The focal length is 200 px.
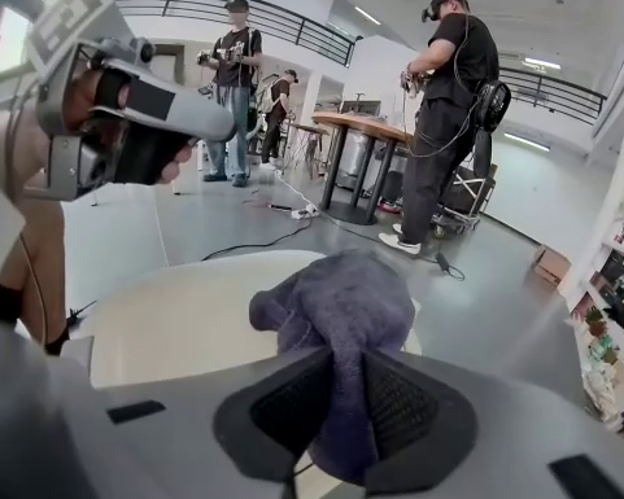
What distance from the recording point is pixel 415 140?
92.5 cm

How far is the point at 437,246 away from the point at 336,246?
0.949 metres

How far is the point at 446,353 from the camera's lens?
21.96 inches

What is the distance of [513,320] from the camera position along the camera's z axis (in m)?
0.705

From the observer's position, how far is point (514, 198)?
3.137 m

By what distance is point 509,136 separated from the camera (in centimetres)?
286.0

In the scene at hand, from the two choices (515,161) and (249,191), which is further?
(515,161)

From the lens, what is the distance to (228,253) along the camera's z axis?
91.2cm

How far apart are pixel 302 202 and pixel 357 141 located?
130.5 centimetres

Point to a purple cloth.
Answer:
(337, 301)

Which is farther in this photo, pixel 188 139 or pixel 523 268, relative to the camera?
pixel 523 268

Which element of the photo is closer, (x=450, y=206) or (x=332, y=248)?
(x=332, y=248)

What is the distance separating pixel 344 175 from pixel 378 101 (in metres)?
2.227

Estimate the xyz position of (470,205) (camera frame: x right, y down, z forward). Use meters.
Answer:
(1.874, -0.544, 1.838)

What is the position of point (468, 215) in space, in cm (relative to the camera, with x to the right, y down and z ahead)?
(195.2, -43.6, 194.8)

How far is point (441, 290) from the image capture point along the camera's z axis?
89.7cm

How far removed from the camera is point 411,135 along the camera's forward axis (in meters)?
1.037
